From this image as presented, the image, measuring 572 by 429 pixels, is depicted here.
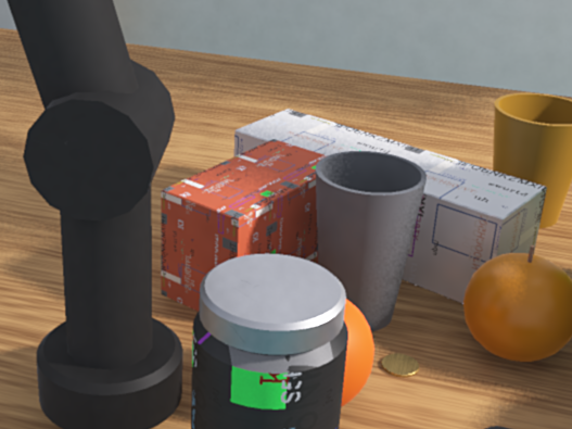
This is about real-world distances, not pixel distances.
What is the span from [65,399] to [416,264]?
0.267 m

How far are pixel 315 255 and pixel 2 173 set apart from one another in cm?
29.4

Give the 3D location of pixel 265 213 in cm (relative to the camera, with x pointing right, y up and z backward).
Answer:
(-1.3, 0.1, -57.6)

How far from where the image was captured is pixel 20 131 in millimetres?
861

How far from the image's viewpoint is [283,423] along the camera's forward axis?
0.381 meters

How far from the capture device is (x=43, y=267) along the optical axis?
25.21 inches

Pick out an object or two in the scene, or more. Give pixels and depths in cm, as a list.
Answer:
- coin (399, 365): 56.0 cm
- cup (541, 143): 70.0 cm
- box (238, 215): 55.8 cm

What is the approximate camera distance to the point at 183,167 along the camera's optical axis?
2.649 feet

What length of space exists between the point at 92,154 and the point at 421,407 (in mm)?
235

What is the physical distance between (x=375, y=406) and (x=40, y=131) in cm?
24.0

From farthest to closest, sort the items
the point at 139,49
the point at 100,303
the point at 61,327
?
the point at 139,49, the point at 61,327, the point at 100,303

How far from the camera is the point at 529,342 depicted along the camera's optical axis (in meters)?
0.545

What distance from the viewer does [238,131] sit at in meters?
0.703

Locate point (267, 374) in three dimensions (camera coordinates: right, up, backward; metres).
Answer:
(-0.007, -0.062, -0.370)

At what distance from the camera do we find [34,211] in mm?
717

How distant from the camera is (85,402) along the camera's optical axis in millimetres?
471

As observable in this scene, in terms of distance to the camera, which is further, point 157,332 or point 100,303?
point 157,332

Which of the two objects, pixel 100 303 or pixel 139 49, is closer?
pixel 100 303
